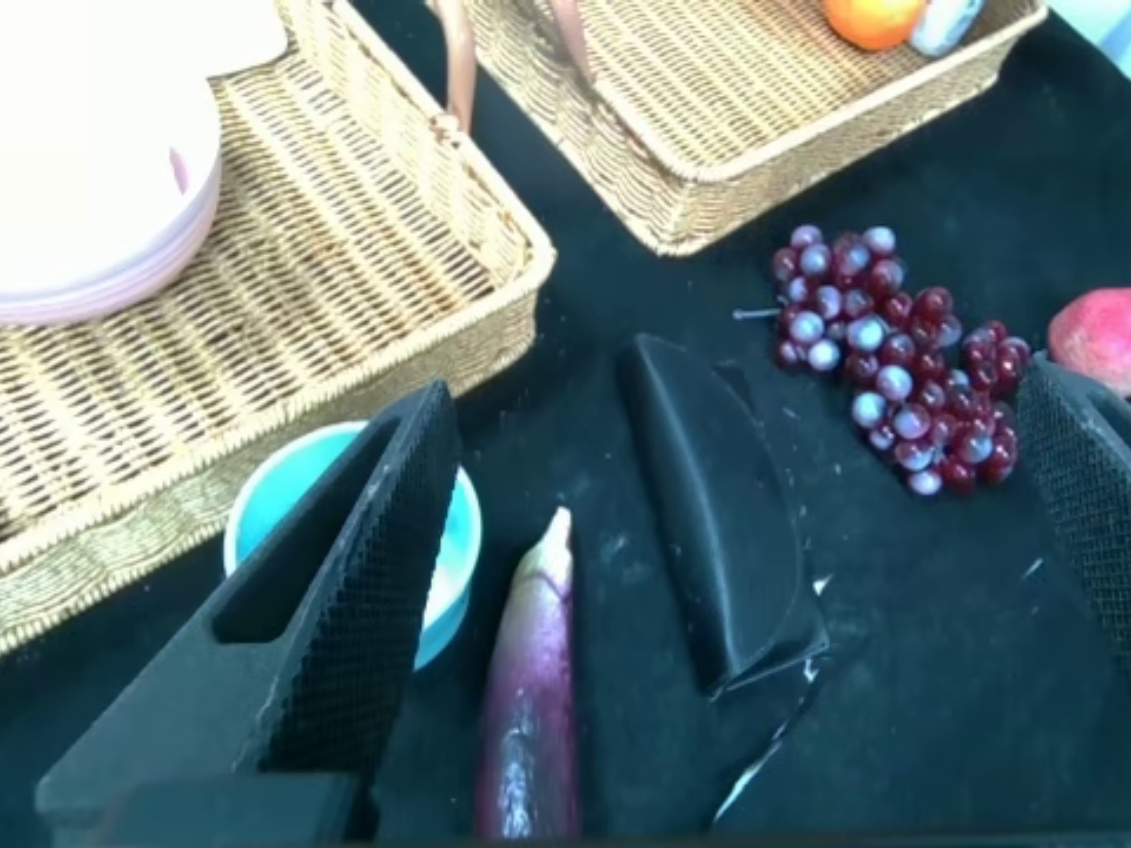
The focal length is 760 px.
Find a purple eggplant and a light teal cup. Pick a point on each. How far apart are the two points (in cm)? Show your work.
Purple eggplant: pixel (526, 787), depth ≈ 27.6 cm
Light teal cup: pixel (295, 467), depth ≈ 25.8 cm
Gap across the image ≈ 14.0 cm
Depth gap = 27.6 − 25.8 = 1.8 cm
Distance = √(gap across the image² + depth gap²) = √(14.0² + 1.8²) = 14.1 cm
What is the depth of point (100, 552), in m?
0.275
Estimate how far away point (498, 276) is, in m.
0.396
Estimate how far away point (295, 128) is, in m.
0.417
